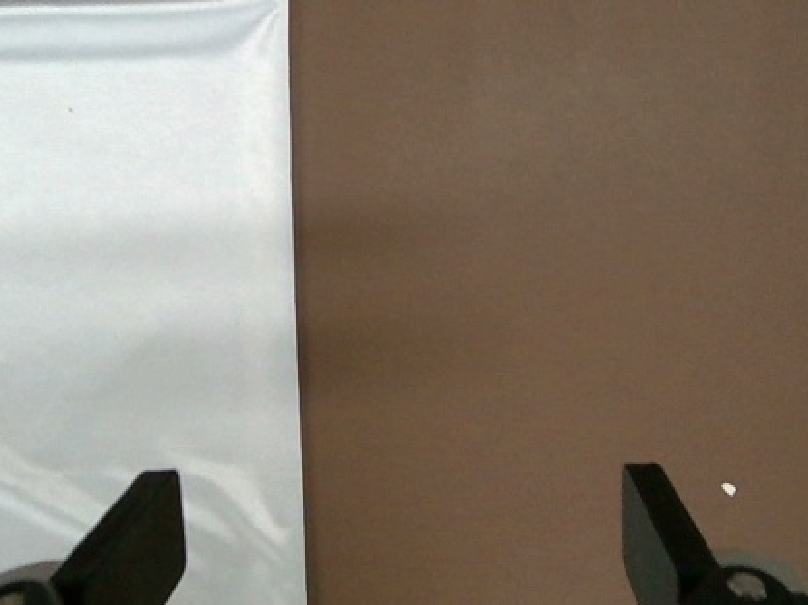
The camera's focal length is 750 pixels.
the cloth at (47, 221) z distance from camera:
50.9 cm
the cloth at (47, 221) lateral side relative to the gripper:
left
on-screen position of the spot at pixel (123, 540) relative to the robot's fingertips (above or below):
below
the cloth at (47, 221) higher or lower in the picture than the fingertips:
higher
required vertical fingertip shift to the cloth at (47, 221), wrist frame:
0.8 cm up
